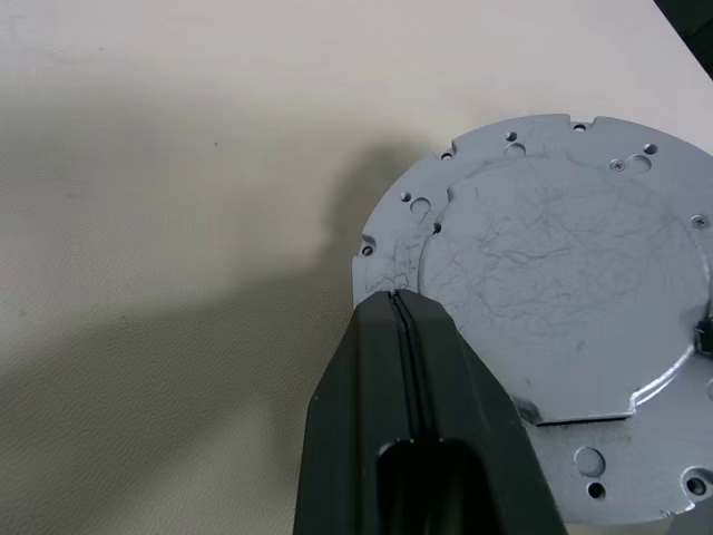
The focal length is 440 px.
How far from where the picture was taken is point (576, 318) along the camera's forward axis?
0.094 metres

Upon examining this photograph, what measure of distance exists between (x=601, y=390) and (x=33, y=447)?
0.382 feet

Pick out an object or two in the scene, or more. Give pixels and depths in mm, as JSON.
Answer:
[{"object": "lid", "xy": [557, 290], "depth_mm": 98}]

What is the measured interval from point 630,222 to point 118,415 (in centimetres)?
12.7

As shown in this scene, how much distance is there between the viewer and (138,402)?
10.1 centimetres

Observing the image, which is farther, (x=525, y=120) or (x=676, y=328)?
(x=525, y=120)

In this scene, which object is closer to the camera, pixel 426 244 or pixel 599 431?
pixel 599 431

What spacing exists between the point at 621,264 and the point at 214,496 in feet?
0.352

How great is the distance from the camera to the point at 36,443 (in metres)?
0.089

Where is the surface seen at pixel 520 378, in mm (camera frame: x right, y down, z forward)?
(34, 23, 91)

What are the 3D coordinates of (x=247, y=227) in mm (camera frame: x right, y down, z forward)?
(-34, -13, 134)

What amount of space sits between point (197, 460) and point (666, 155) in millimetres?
137

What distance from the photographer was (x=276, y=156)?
0.496ft

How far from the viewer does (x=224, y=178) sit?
137 millimetres

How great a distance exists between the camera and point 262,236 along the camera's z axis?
135 mm

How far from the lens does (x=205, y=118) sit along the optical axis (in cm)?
14.4

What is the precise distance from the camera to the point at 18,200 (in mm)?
106

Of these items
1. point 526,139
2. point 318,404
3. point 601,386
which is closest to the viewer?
point 318,404
